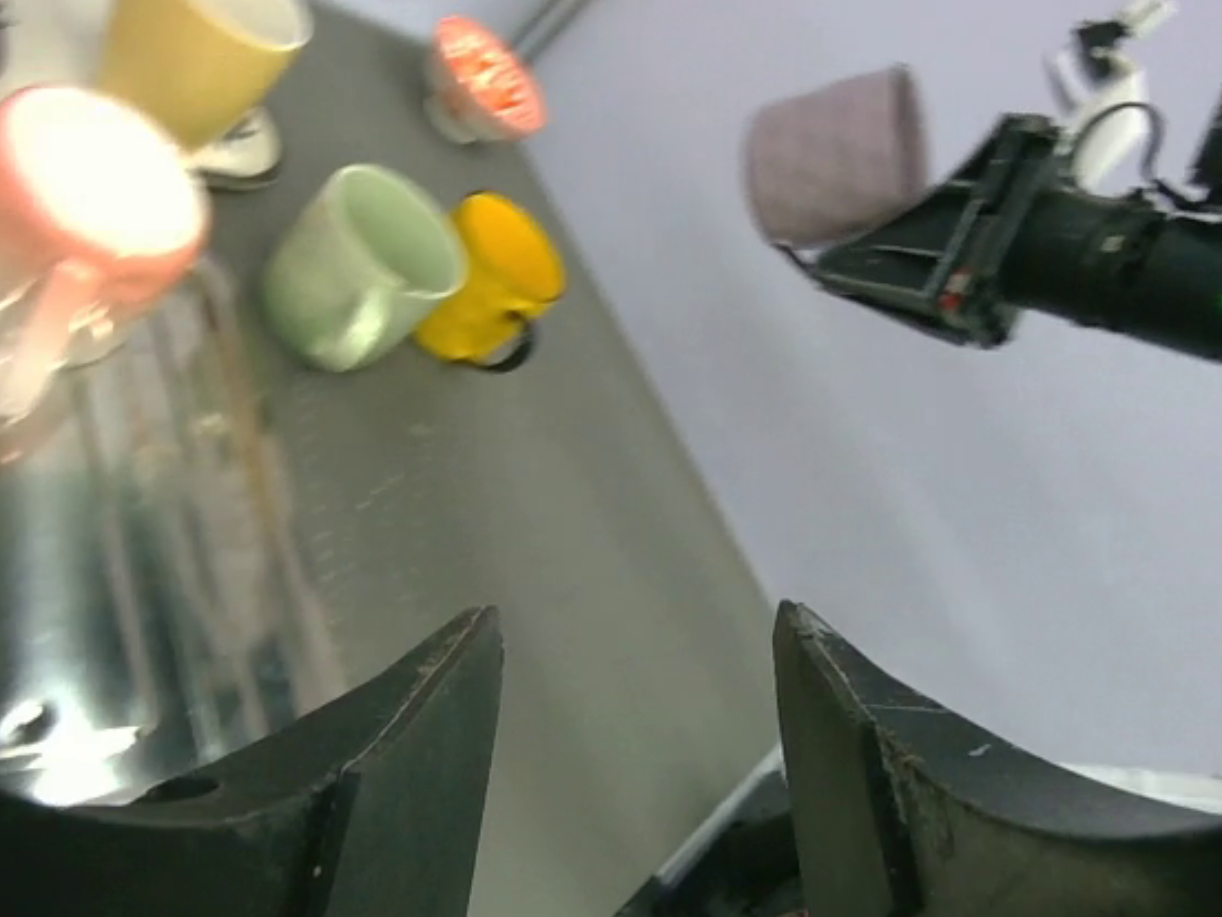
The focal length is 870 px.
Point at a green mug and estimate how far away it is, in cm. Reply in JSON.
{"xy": [408, 253], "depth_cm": 51.5}
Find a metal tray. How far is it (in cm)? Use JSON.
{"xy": [118, 623], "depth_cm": 35.5}
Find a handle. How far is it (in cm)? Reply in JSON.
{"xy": [25, 357], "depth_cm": 32.6}
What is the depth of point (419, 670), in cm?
11.1
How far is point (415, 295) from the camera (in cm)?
46.5
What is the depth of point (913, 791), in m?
0.073
